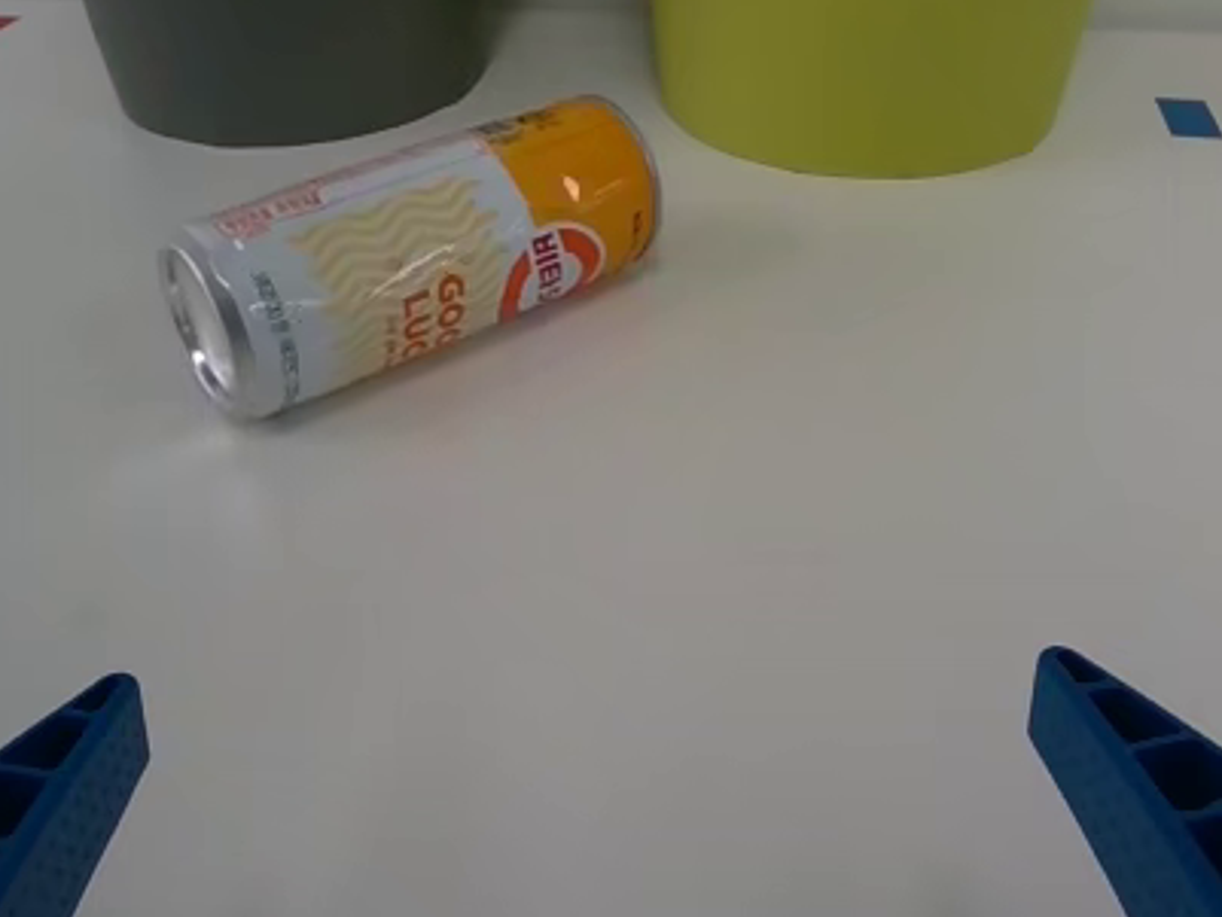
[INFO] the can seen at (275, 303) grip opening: 5.2 cm
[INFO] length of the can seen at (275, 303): 13.6 cm
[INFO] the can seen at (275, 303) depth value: 28.8 cm
